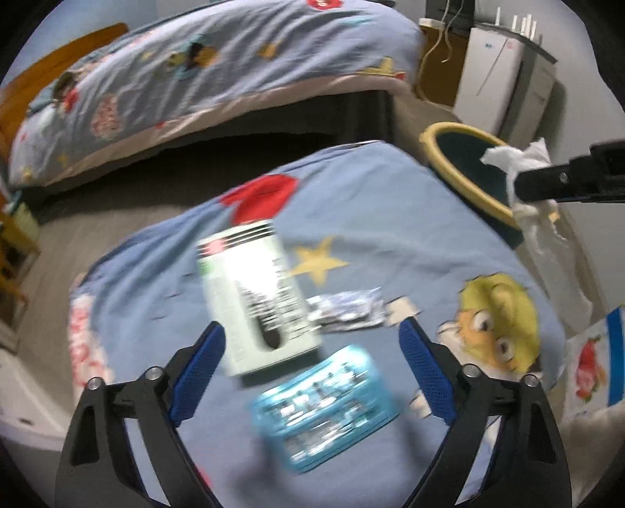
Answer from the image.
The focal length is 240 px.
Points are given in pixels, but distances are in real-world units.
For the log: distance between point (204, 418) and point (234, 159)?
~73.0 cm

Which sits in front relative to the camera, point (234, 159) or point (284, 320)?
point (284, 320)

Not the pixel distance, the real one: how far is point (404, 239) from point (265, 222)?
~14.0 cm

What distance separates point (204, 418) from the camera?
~14.5 cm

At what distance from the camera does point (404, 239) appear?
~23.3 cm

